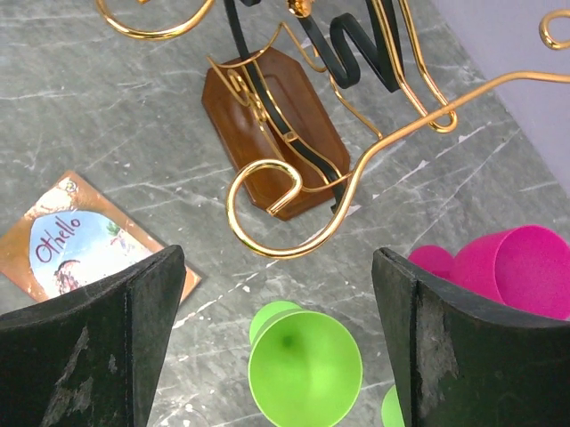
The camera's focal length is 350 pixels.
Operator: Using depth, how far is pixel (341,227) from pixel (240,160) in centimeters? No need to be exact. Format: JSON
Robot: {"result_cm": 15}
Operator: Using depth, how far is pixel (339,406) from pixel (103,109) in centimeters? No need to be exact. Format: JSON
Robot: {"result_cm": 41}
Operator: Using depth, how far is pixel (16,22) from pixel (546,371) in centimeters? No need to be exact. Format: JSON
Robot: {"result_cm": 59}
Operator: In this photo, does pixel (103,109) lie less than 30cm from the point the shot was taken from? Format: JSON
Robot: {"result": false}
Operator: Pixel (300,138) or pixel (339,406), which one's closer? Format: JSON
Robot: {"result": "pixel (339,406)"}
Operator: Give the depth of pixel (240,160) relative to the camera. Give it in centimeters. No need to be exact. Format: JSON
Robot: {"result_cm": 42}
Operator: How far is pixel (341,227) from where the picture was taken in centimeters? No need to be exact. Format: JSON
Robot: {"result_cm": 44}
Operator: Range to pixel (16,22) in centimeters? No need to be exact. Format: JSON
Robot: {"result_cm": 43}
